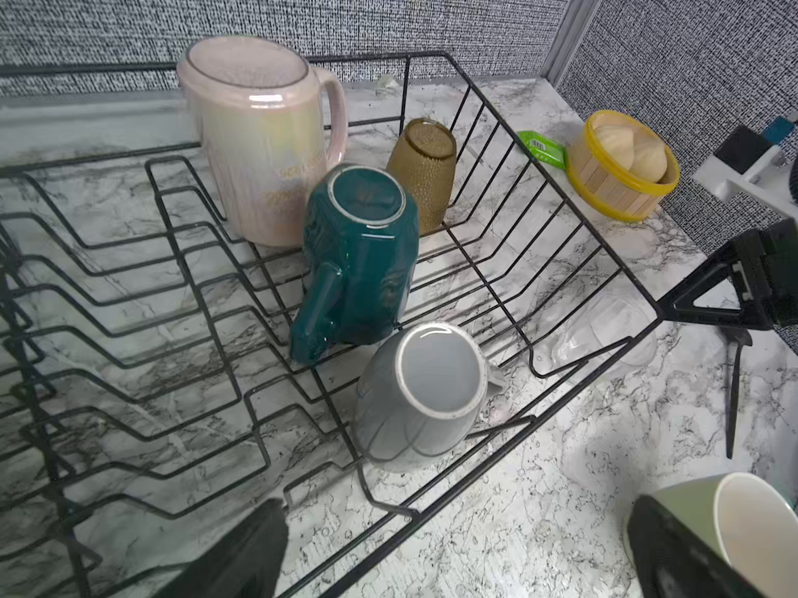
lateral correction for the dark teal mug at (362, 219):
Left: 5.1cm
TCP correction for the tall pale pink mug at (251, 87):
Left: 12.2cm / up: 11.0cm
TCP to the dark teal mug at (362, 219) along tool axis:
14.1cm
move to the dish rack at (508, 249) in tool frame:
Right: 6.8cm / down: 3.2cm / forward: 34.1cm
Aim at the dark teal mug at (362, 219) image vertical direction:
Up
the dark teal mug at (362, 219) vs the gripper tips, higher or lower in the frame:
Higher
